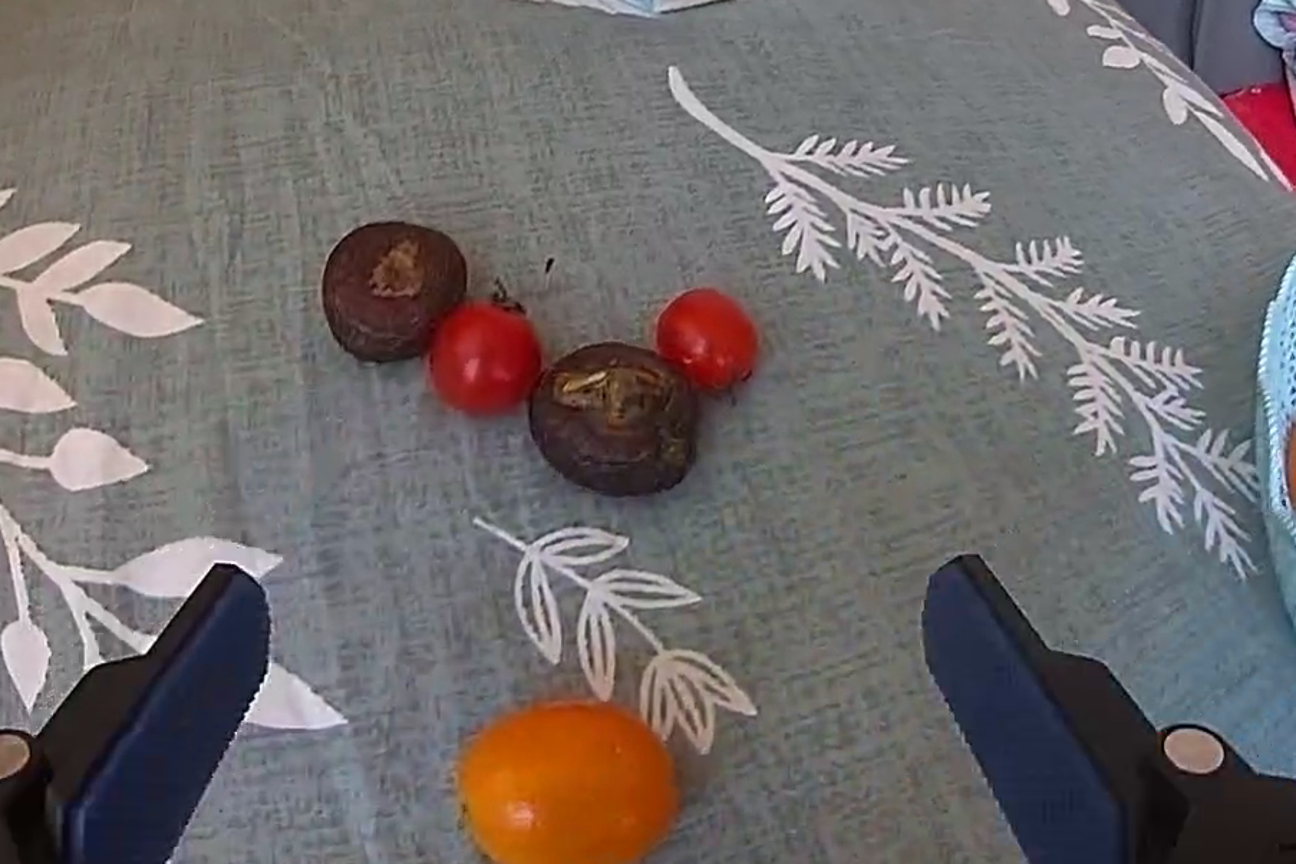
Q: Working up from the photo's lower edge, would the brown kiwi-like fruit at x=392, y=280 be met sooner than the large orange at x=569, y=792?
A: no
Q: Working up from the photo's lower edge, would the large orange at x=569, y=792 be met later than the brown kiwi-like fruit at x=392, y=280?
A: no
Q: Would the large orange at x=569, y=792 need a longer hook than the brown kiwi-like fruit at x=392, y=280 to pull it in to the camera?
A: no
